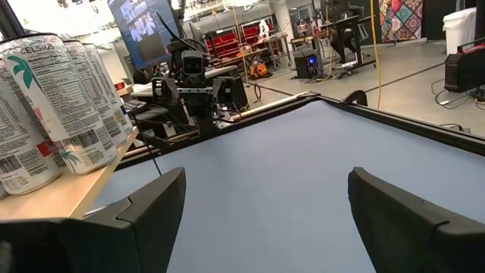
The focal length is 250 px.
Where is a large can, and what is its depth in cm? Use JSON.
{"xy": [39, 64], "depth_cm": 24.7}
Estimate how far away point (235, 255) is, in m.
0.326
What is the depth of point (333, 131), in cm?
58.6
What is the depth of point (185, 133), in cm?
80.9
